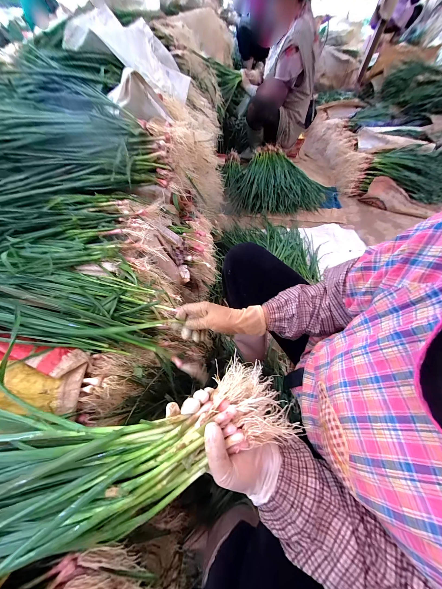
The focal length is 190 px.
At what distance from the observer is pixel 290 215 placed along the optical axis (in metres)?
1.225

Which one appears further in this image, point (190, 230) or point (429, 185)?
point (429, 185)

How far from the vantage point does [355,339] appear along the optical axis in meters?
0.267

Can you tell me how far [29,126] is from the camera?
0.496m

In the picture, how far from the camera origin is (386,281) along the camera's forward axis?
235 millimetres

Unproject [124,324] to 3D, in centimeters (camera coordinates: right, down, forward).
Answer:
(-21.1, 6.8, 43.0)

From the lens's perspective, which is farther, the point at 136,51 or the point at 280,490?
the point at 136,51

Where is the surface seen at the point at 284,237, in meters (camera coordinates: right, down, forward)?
(0.346, -0.307, 1.058)

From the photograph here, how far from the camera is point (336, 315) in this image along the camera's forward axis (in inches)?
14.76

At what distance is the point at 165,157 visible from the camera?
1.734 ft

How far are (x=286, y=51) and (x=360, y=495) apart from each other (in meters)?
1.738

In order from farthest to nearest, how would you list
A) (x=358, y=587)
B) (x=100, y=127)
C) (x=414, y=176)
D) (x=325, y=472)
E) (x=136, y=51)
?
(x=414, y=176)
(x=136, y=51)
(x=100, y=127)
(x=325, y=472)
(x=358, y=587)

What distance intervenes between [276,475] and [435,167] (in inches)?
78.69

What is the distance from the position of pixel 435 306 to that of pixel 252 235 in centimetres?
91.0

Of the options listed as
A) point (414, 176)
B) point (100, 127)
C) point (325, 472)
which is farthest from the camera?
point (414, 176)

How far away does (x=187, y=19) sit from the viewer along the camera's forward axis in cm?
120.1

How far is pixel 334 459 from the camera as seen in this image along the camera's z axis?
25.4 centimetres

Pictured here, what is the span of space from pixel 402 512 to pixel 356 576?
108mm

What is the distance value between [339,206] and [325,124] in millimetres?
793

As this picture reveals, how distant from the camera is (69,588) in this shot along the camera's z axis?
244 millimetres

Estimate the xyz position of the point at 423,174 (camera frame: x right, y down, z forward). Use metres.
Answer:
(1.292, -0.763, 1.240)

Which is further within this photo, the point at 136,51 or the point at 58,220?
the point at 136,51

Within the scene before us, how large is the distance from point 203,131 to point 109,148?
0.384m
